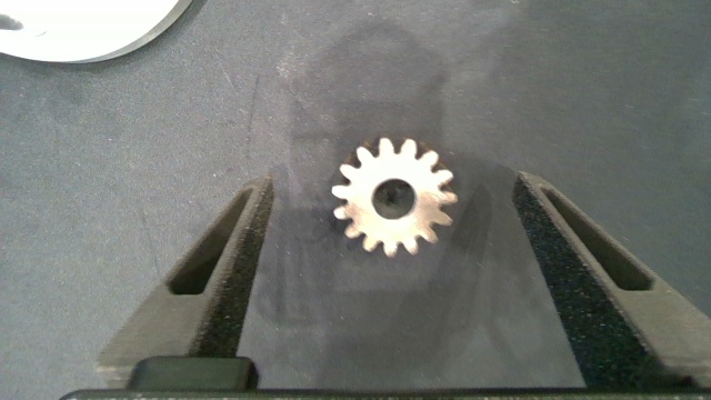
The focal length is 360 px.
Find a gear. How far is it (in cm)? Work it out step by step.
Location: (393, 167)
Edge pixels: (386, 137), (401, 242)
Size in pixels = sqrt((401 - 386)**2 + (242 - 137)**2) = 106 px
True size ~ 3.7 cm
Distance = focal length * true size / size in pixels = 360 * 3.7 / 106 = 12.6 cm
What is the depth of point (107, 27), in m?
0.129
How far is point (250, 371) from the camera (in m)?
0.064
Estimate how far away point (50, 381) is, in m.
0.186
